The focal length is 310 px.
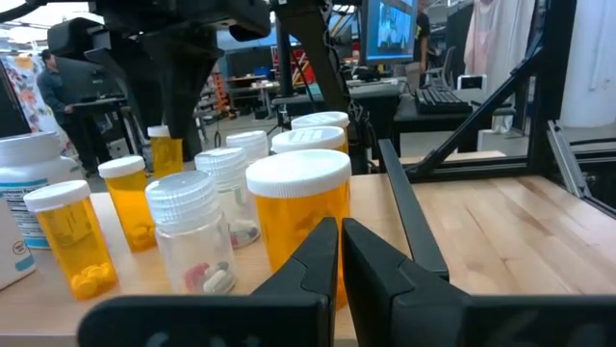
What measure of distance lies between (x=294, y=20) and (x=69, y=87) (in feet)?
13.00

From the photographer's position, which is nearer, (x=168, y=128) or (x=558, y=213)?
(x=168, y=128)

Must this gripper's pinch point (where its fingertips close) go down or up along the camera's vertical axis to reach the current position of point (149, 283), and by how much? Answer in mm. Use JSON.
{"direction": "down", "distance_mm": 41}

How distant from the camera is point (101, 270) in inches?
6.81

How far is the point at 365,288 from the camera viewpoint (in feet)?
0.24

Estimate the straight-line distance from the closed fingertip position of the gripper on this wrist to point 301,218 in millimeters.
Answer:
21

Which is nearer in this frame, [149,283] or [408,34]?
[149,283]

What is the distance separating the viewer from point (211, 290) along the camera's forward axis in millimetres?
155

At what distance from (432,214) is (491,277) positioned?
16.5 cm

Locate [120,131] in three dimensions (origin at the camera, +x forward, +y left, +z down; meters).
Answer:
(3.751, 2.307, -0.544)

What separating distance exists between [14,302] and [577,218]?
62.0 centimetres

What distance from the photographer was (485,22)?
11.401 ft

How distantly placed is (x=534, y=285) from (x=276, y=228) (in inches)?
13.42

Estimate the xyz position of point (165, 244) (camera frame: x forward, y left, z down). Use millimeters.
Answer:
(150, 71, 33)

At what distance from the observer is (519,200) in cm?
51.5

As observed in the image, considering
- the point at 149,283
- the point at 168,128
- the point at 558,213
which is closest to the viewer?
the point at 149,283

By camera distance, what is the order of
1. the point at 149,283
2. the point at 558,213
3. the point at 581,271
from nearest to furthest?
the point at 149,283 < the point at 581,271 < the point at 558,213

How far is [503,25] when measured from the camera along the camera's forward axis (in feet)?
11.00

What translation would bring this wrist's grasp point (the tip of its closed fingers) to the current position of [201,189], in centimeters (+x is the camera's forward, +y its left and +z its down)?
(3.8, 6.2, -1.3)

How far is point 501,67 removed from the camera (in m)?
3.46

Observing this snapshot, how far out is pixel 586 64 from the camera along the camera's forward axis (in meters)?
3.24

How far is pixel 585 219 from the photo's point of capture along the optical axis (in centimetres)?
44.5

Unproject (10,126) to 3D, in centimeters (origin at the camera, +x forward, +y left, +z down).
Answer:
(337.2, 328.8, -54.3)

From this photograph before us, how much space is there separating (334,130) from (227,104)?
5193 mm

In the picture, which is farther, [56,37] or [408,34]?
[408,34]

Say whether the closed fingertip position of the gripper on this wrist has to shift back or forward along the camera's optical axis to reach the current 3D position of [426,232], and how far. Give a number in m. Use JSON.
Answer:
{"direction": "forward", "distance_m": 0.024}

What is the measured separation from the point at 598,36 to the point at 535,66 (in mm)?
3821
